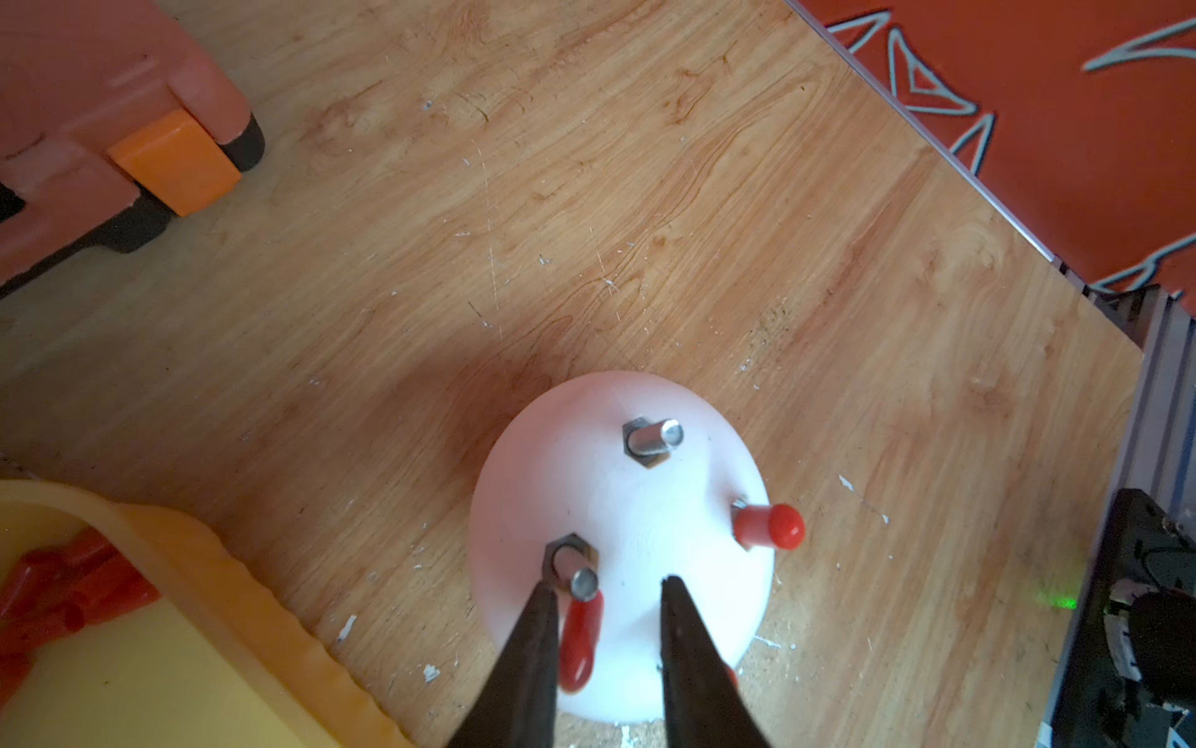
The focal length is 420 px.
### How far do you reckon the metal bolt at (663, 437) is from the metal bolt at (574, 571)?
roughly 40 mm

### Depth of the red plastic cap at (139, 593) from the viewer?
roughly 170 mm

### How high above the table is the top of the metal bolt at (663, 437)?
roughly 133 mm

